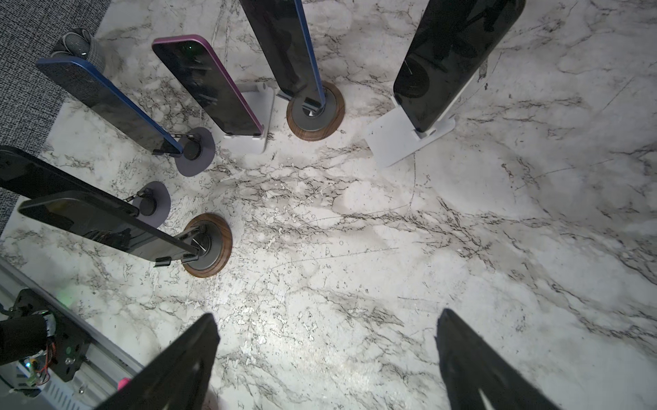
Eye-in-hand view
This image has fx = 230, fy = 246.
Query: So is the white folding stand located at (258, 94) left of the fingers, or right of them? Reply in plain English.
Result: That's left.
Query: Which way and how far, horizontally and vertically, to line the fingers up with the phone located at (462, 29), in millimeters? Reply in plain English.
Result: Jog 117 millimeters right and 117 millimeters up.
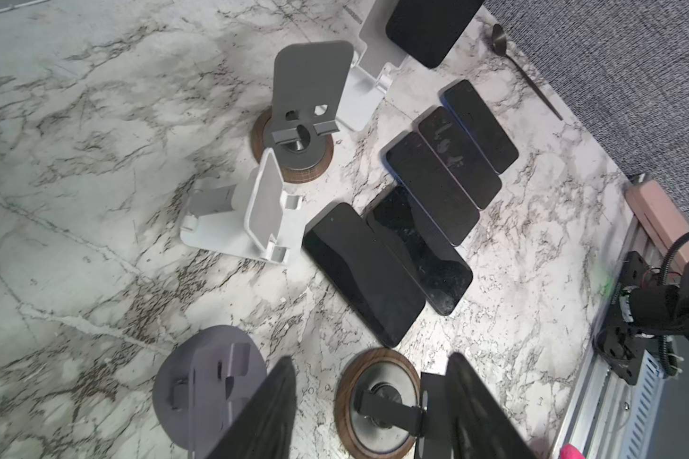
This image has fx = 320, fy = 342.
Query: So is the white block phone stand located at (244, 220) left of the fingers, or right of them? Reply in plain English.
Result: That's left.
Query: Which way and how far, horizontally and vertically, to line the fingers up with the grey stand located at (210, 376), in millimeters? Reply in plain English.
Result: Jog 101 millimeters left and 101 millimeters down.
